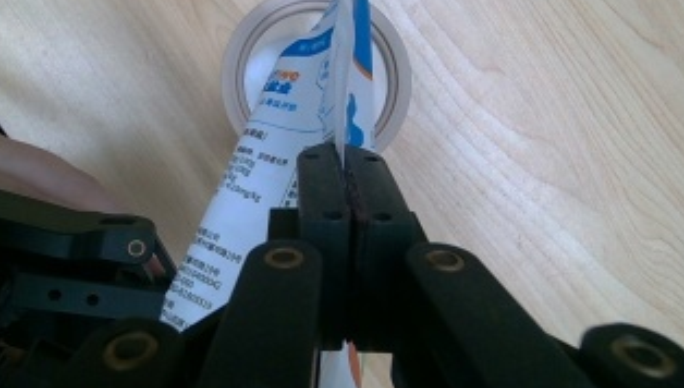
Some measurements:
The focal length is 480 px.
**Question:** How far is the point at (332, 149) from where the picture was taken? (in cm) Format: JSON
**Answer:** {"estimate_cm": 13.0}

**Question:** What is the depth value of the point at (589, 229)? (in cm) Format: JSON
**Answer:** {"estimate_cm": 31.8}

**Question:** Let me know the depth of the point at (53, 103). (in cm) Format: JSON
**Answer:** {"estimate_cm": 26.0}

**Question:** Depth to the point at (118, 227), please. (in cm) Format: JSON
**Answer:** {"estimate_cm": 13.1}

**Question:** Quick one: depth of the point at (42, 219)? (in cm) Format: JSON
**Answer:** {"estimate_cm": 12.3}

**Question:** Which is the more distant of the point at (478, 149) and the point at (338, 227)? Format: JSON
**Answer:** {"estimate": "point at (478, 149)"}

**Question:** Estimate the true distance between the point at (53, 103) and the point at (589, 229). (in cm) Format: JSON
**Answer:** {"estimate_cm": 33.9}

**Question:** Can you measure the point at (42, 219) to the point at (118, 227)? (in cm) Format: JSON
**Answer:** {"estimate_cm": 2.0}

